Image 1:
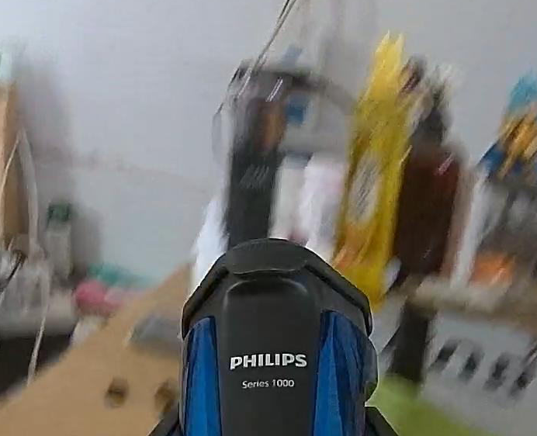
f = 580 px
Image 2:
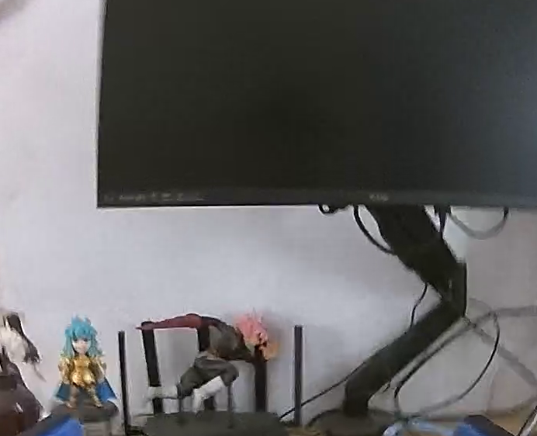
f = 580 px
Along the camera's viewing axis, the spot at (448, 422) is thirty-three inches out.
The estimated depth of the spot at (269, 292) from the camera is thirty-five inches.
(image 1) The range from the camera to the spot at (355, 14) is thirty-one inches.
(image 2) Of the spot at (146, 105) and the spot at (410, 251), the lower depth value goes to the spot at (146, 105).
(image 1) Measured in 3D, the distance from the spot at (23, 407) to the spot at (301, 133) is twenty-three inches.
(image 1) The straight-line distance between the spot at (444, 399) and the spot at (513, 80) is twenty-one inches.
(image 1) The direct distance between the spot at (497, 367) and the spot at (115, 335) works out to eleven inches.
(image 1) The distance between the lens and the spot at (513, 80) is twenty-nine inches.
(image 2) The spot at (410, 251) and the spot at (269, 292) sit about nine inches from each other.
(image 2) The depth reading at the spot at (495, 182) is twenty-six inches.
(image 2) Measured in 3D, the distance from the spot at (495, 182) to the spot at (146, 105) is sixteen inches.
